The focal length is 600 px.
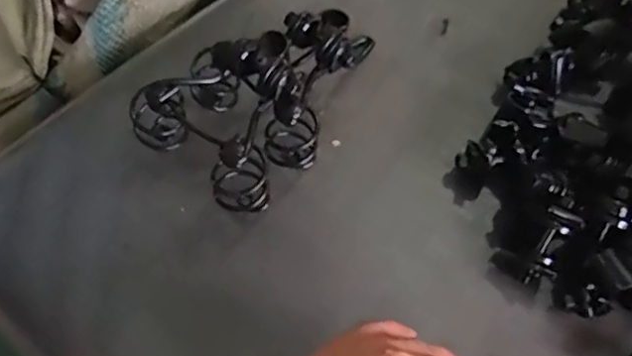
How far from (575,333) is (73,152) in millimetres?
423

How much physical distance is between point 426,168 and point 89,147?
0.961 ft

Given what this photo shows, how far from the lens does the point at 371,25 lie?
1.989ft

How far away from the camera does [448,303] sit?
18.09 inches

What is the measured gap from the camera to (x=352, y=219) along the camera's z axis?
49.4 centimetres

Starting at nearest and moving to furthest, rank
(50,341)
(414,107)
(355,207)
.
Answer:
(50,341) → (355,207) → (414,107)

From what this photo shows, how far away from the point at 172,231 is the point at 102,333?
0.096 metres

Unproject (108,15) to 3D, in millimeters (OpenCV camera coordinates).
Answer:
(-216, -169, 609)

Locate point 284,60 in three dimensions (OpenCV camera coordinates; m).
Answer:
(-0.025, -0.090, 0.464)

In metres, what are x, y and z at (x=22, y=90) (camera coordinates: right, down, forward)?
(-0.314, -0.094, 0.614)

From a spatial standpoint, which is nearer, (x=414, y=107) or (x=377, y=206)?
(x=377, y=206)

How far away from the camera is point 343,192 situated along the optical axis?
1.666 feet

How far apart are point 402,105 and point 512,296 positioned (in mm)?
203

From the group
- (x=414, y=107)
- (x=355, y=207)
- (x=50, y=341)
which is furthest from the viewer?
(x=414, y=107)

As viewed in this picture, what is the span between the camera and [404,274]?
47.0cm

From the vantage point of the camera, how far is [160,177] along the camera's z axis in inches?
19.35

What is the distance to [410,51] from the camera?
1.986 feet

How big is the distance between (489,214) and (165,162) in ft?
0.900

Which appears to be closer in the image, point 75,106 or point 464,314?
point 464,314

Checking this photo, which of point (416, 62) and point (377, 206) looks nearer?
point (377, 206)

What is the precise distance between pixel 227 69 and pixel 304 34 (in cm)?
8.6

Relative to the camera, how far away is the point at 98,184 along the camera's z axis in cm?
48.0

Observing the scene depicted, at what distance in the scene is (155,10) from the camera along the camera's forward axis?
2.064 ft
